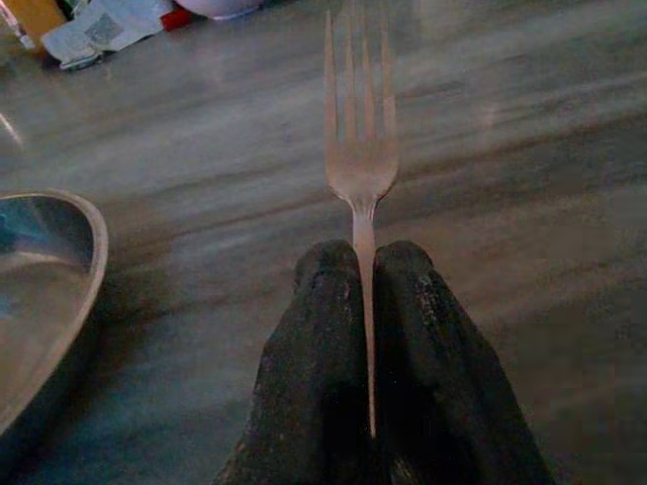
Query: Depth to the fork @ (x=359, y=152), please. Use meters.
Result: 0.136 meters
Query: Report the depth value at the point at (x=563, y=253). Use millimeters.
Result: 124 millimeters
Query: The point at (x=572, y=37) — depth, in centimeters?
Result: 22.7 centimeters
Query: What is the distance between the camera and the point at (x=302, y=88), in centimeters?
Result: 26.2 centimeters
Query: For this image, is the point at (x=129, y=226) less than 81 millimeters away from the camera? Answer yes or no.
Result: no
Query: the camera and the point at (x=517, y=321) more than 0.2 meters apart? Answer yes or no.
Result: no
